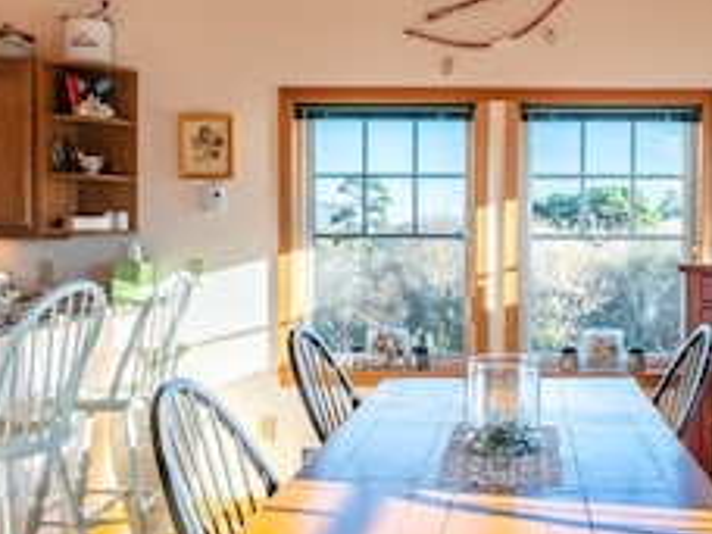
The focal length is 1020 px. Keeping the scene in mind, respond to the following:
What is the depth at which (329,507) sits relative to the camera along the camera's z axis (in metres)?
1.91

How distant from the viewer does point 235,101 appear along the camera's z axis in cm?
496

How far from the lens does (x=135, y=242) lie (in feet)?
16.6

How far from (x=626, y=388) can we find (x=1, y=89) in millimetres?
3133

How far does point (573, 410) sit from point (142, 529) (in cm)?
172

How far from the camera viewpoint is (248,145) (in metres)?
4.96

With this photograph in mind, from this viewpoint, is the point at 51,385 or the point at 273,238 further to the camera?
the point at 273,238

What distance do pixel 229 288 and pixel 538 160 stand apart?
5.22ft

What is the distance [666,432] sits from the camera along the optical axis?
2412mm

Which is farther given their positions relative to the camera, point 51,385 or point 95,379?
point 95,379

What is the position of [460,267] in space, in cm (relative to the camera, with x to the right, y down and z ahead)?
(52, 0, 495)

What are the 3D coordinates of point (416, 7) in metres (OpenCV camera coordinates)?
(0.30, -1.22, 4.79)

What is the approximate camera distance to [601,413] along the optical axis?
2.71m

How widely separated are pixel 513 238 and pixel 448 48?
0.95 metres

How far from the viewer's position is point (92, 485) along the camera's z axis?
4.55m

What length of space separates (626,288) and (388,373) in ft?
3.97

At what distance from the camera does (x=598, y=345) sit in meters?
4.75

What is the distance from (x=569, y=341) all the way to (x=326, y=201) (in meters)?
1.36

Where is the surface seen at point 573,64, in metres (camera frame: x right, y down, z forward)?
(1.03, -0.95, 4.68)

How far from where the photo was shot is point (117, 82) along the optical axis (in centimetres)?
502
